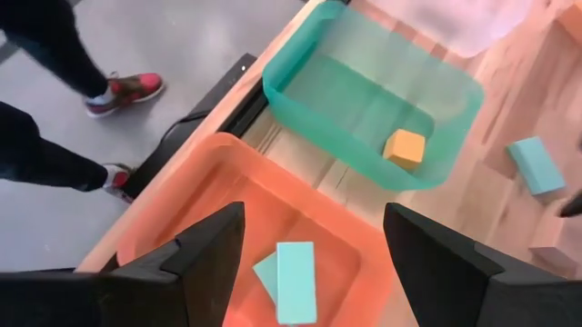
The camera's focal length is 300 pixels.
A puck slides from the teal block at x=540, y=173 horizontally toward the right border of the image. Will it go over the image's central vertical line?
no
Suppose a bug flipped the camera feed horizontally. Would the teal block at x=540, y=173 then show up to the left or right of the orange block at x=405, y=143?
left
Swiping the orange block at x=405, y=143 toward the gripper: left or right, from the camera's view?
left
